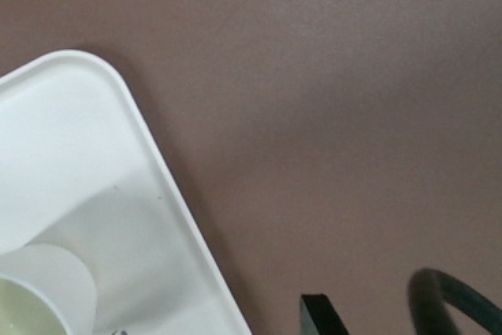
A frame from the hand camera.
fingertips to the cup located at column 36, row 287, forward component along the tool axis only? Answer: Close to 4.0 centimetres.
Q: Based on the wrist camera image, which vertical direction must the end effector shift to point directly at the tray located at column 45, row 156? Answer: The gripper should go up.
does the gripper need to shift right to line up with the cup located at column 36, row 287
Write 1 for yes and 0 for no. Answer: 0
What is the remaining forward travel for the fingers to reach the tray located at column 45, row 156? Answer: Still 12.2 centimetres.
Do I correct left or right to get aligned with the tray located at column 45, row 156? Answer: Left, judging by the image.
